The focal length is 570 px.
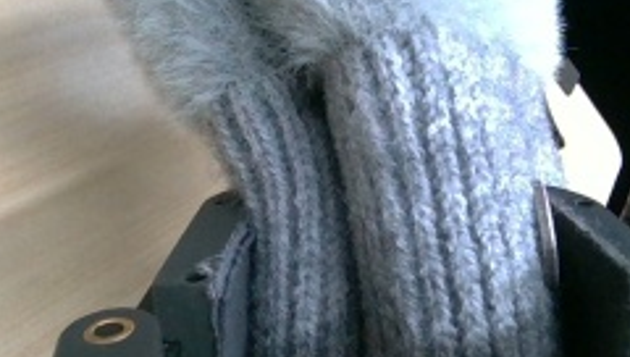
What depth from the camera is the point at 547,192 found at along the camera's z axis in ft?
0.288

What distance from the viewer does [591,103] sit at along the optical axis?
448mm

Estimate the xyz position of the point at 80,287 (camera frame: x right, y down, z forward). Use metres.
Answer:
(-0.063, 0.030, 0.157)

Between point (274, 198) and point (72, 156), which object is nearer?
point (274, 198)

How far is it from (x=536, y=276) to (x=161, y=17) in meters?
0.067

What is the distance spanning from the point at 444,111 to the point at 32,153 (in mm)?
130

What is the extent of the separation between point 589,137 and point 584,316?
38.2cm

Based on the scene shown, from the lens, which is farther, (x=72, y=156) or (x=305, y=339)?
(x=72, y=156)

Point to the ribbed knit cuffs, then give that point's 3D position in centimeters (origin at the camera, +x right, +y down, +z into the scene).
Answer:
(408, 313), at (1.3, 1.8, 7.6)

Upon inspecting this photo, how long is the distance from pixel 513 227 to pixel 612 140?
1.398 ft

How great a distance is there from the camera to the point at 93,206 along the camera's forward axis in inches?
6.63

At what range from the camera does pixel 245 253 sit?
0.084 meters

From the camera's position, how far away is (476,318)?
7.4 centimetres

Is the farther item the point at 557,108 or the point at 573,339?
the point at 557,108

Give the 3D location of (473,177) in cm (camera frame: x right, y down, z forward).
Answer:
(2.2, 0.0, 7.7)

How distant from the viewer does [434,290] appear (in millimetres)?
75

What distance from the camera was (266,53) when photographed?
0.088m

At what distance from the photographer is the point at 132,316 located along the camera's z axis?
70 millimetres
